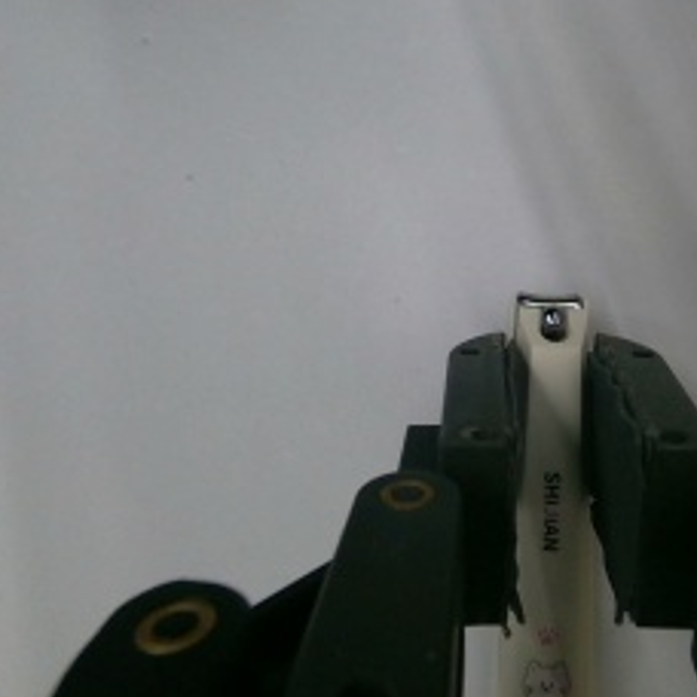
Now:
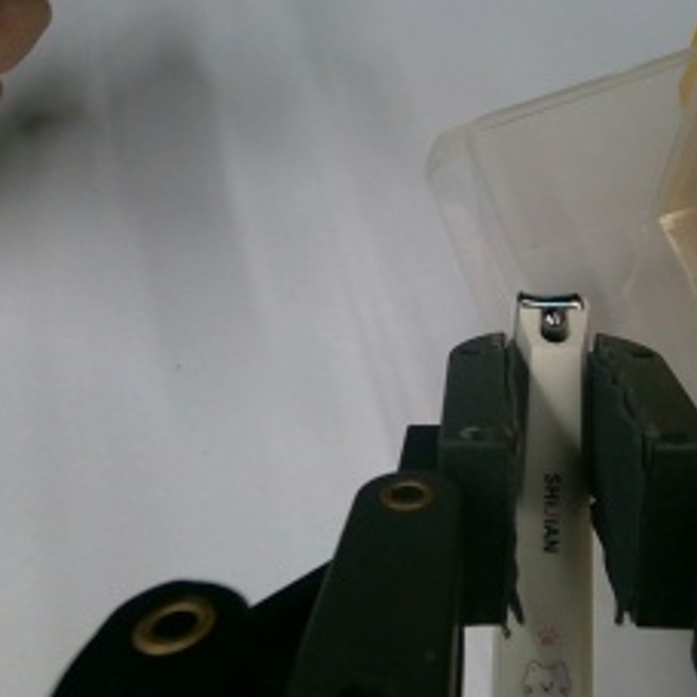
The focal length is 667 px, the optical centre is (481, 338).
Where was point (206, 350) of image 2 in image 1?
[193, 22]
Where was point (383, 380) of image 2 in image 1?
[506, 64]
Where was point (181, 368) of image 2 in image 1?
[151, 52]
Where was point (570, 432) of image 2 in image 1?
moved
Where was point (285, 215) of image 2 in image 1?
out of view
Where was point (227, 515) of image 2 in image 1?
[230, 289]
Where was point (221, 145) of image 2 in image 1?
out of view
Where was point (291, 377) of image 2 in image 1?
[341, 62]
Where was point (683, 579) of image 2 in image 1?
on the gripper
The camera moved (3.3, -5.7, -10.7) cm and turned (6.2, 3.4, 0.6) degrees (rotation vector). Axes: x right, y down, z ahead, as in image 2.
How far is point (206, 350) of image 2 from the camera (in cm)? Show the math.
Match in image 1: (193, 22)
Lens distortion: small
With the camera's turn undone = (193, 22) rotated by (-6.2, -3.4, -0.6) degrees = (156, 102)
Parallax in y = 102 − 350 = -248 px
Pixels from centre = 102 − 338 = -236 px
Depth = (focal length × move down − pixels from centre × move ahead) / parallax = (667 × (-5.7) − (-236) × (-10.7)) / (-248) = (-3801.9 − 2525.2) / (-248) = -6327.1 / (-248) = 25.5 cm
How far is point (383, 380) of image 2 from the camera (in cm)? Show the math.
Match in image 1: (506, 64)
Lens distortion: small
With the camera's turn undone = (506, 64) rotated by (-6.2, -3.4, -0.6) degrees = (464, 145)
Parallax in y = 145 − 380 = -235 px
Pixels from centre = 145 − 338 = -193 px
Depth = (focal length × move down − pixels from centre × move ahead) / parallax = (667 × (-5.7) − (-193) × (-10.7)) / (-235) = (-3801.9 − 2065.1) / (-235) = -5867 / (-235) = 25.0 cm
